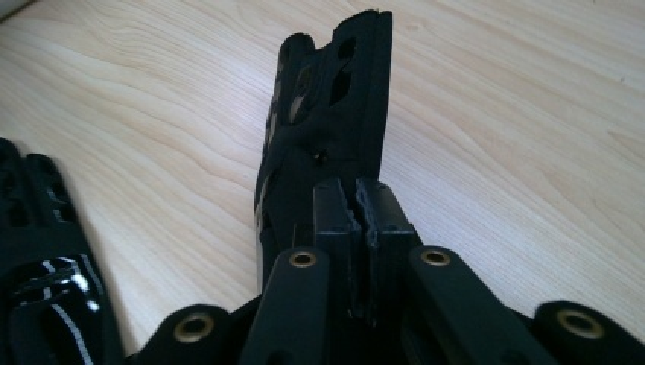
depth at point 419,149 - 8.7 in
depth at point 612,70 - 9.7 in
depth at point 248,26 - 10.5 in
depth at point 35,35 - 10.5 in
depth at point 137,276 - 7.4 in
depth at point 168,20 - 10.7 in
sensor-to-point 554,41 distance - 10.2 in
